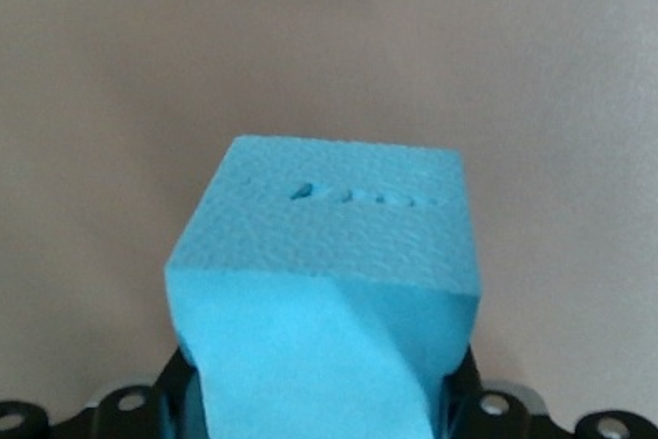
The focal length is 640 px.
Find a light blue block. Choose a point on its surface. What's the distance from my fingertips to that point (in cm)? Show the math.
Where the fingertips would meet: pixel (329, 367), depth ≈ 16.4 cm
Light blue block: pixel (322, 274), depth ≈ 11.6 cm
Forward = object depth − fingertip depth = 11.6 − 16.4 = -4.8 cm
Right of the fingertips ≈ 0.2 cm
Down from the fingertips ≈ -3.5 cm
Straight-line distance = √(forward² + right² + down²) = √((-4.8)² + 0.2² + (-3.5)²) = 5.9 cm
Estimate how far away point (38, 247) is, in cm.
40.0
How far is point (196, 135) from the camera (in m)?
0.335
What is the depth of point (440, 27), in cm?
28.3
